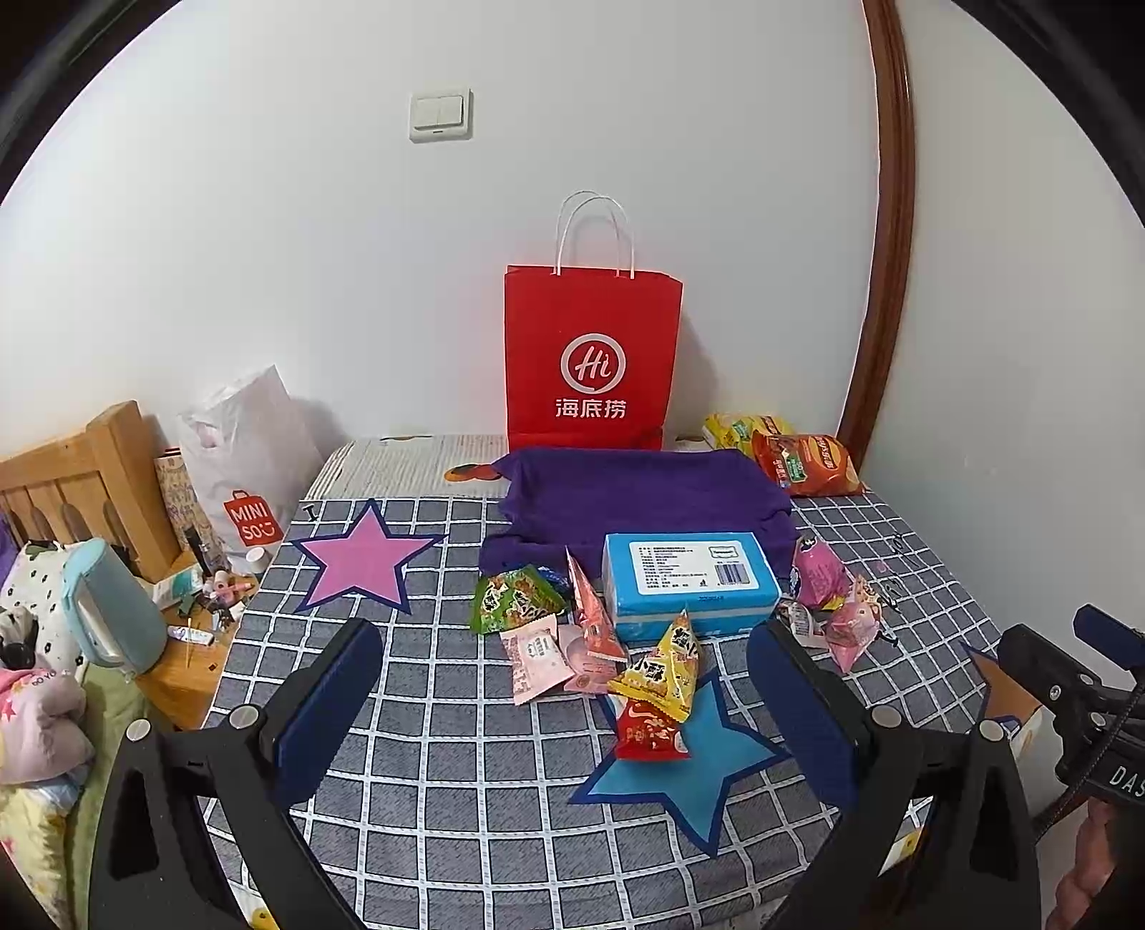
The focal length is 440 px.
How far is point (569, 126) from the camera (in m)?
0.456
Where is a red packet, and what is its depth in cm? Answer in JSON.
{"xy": [648, 733], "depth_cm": 27.6}
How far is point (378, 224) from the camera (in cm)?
50.2
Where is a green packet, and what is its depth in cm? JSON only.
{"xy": [516, 597], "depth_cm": 37.0}
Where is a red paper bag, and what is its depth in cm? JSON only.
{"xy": [592, 358], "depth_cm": 54.3}
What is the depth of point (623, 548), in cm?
39.7
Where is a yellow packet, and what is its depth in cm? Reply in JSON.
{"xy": [663, 672], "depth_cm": 30.4}
